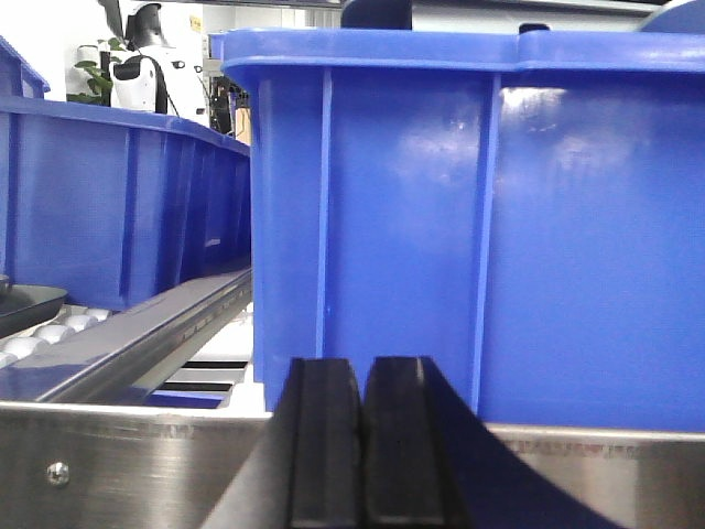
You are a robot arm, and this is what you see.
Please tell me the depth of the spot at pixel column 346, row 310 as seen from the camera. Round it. 24 centimeters
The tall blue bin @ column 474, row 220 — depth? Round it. 23 centimeters
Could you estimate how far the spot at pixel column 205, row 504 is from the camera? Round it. 24 centimeters
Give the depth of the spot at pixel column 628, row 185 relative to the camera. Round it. 22 centimeters
